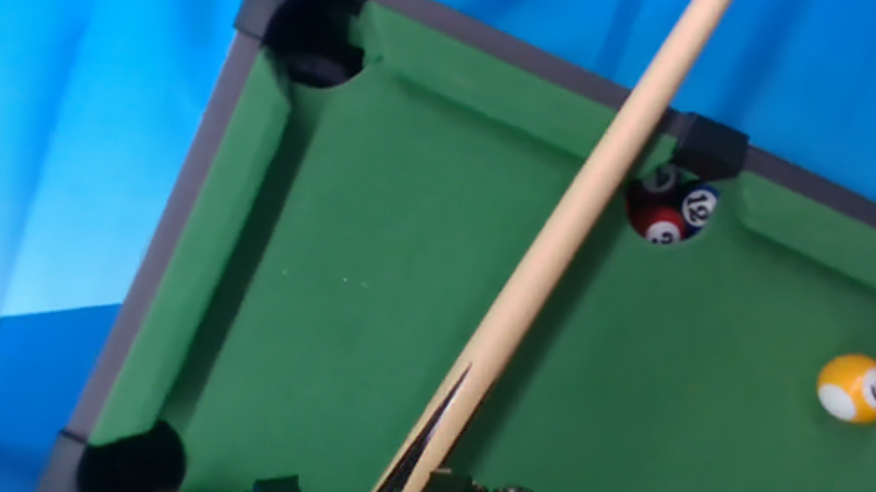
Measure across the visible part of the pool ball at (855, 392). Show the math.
Real size: about 2.5 cm
Edge pixels: (855, 355), (855, 422)
Apparent size = 422 - 355 = 67 px
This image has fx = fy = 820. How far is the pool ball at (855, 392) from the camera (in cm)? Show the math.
Distance = focal length * real size / apparent size = 820 * 2.5 / 67 = 30.6 cm
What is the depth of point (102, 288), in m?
0.364
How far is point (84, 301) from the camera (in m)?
0.365
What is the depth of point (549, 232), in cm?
28.9
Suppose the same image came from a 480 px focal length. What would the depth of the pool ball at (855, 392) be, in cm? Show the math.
Distance = focal length * real size / apparent size = 480 * 2.5 / 67 = 17.9 cm
